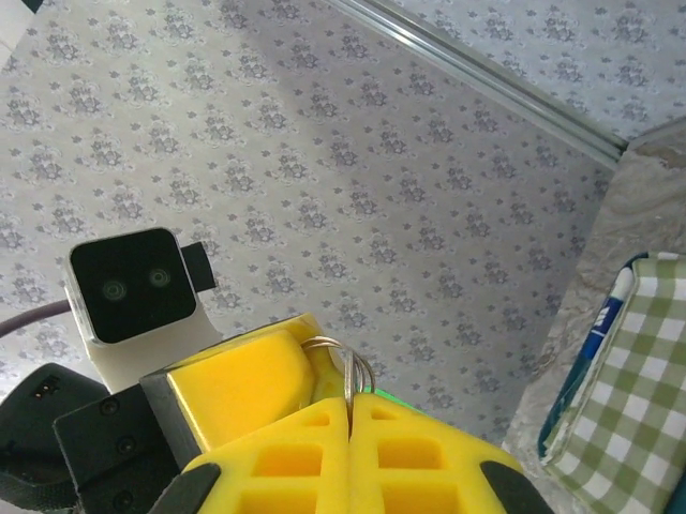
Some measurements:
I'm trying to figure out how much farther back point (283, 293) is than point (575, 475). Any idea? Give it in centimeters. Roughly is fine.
18cm
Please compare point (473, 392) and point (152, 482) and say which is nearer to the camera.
point (152, 482)
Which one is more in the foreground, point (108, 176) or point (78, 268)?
point (78, 268)
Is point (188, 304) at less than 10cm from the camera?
no
